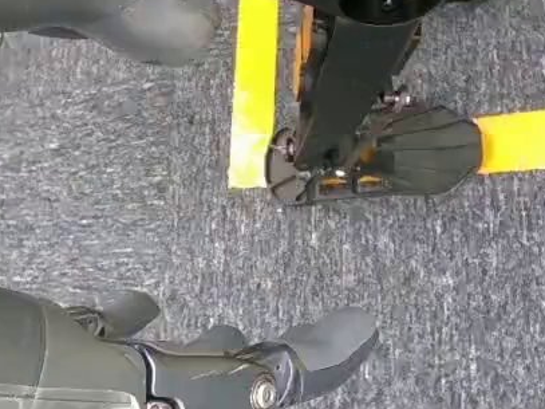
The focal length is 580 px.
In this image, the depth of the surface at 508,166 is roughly 0.61 meters.
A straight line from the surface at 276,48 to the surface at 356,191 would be 0.24 meters long.
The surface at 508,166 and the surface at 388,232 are 0.14 meters apart.
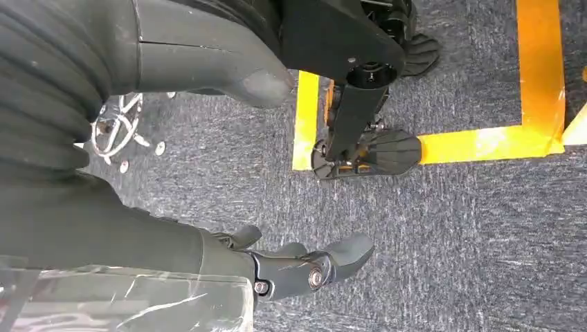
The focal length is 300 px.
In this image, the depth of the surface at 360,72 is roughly 0.30 meters.
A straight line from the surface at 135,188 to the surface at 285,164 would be 0.62 meters long.
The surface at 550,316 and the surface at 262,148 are 0.67 meters apart.
